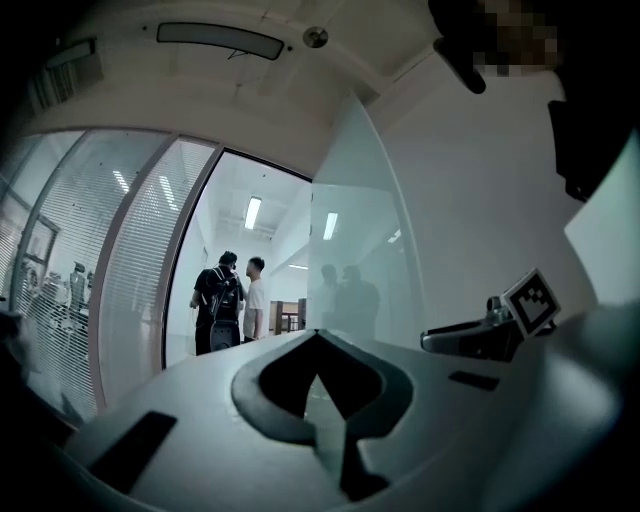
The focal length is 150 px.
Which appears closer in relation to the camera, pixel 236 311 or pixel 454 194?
pixel 454 194

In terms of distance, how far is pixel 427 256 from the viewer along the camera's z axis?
2.101ft

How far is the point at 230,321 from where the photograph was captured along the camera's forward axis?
4.328ft

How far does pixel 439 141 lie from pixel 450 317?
0.946 meters

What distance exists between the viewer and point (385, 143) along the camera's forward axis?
3.317 ft

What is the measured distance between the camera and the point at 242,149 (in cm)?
102.2

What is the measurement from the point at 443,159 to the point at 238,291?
1.995 metres

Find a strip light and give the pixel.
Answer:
(221, 41)

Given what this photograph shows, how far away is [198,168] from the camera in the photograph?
0.828 meters

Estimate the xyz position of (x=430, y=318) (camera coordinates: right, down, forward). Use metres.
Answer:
(0.500, 0.279, 0.561)

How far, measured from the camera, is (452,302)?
0.496 meters

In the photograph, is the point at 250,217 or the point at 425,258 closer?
the point at 425,258

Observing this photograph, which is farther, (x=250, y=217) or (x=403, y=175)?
(x=250, y=217)

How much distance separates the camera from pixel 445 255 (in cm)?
56.3

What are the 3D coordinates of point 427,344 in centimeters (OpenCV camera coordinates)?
(15.5, 12.6, 17.1)

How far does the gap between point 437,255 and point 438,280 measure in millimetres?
117

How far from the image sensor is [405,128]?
2.747 ft

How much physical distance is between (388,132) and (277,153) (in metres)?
0.989
